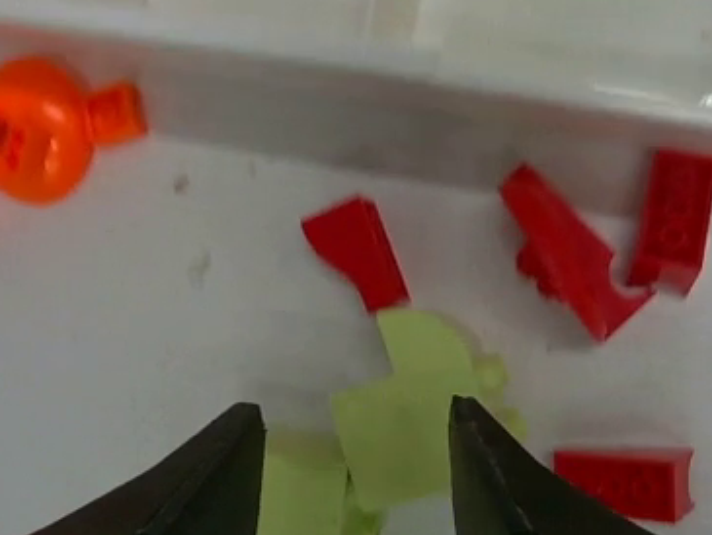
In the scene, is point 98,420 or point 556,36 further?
point 98,420

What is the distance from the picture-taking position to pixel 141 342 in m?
0.25

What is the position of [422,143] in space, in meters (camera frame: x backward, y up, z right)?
(-0.225, 0.035, 0.019)

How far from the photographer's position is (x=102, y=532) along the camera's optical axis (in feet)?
0.28

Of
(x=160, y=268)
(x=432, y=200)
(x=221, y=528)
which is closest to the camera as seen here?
(x=221, y=528)

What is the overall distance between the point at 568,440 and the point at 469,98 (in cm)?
9.7

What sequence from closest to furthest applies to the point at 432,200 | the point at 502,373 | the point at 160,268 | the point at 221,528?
the point at 221,528, the point at 502,373, the point at 432,200, the point at 160,268

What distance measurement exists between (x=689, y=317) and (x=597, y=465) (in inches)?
1.83

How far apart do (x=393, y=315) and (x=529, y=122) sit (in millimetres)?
68

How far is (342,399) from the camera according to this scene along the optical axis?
0.20 m

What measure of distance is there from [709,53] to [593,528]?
161 millimetres

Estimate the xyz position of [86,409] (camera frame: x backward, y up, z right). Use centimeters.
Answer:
(-25.4, -4.7, -8.9)

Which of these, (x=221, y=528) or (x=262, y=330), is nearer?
(x=221, y=528)

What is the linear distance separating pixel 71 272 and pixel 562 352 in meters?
0.16

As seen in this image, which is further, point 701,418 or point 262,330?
point 262,330

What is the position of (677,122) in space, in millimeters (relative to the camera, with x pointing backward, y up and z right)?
(-149, 28, 63)

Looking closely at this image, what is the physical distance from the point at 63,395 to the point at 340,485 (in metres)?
0.11

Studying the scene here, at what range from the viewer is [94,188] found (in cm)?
25.6

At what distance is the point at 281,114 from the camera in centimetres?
23.8

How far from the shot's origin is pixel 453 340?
0.619 ft

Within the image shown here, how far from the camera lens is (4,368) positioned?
0.866ft

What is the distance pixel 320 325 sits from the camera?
231 millimetres

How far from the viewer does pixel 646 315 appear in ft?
0.67
